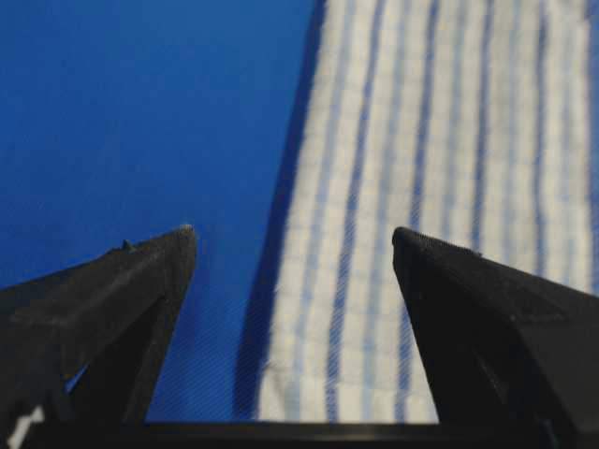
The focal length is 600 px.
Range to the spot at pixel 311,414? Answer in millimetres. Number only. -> 219
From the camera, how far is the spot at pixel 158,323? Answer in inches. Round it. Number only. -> 5
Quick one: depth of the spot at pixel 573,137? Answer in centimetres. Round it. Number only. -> 27
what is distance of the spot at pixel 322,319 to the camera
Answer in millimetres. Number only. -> 231
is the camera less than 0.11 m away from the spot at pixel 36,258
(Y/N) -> N.
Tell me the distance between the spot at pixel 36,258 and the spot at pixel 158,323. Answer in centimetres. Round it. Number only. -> 10
